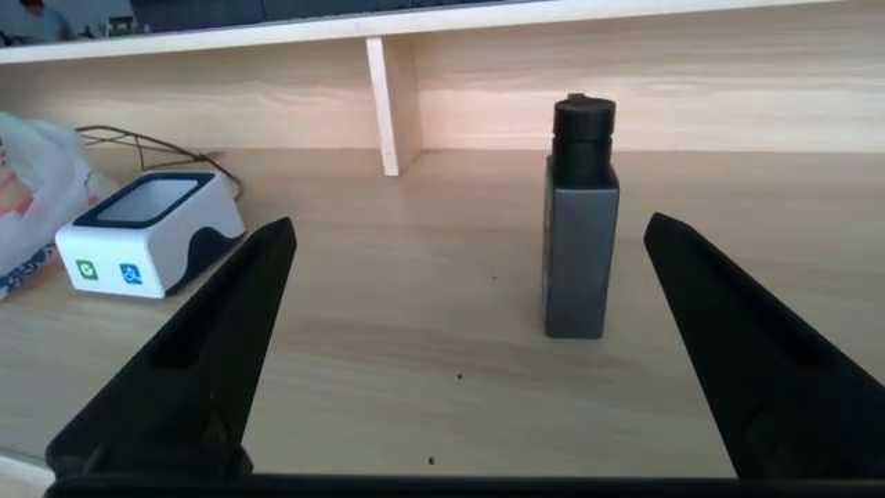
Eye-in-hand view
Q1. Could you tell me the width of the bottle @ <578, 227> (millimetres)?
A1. It's about 37 millimetres across.

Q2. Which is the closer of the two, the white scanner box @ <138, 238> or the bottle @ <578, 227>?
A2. That's the bottle.

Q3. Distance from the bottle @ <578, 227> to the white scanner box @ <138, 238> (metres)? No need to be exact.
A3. My estimate is 0.32 metres.

